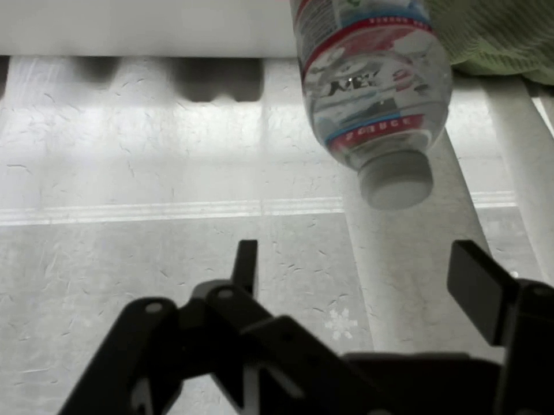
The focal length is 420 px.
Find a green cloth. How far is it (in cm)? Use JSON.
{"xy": [540, 39], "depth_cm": 28.8}
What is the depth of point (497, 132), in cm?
33.8
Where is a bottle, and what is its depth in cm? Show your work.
Location: (375, 71)
Edges: (306, 110), (451, 89)
Span in the image = √((451 - 306)² + (110 - 89)²) = 147 px
Real span ≈ 5.9 cm
Distance from the camera = focal length × real span / span in the image = 420 × 5.9 / 147 = 16.9 cm
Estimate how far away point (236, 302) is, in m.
0.114
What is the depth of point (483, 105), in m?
0.351
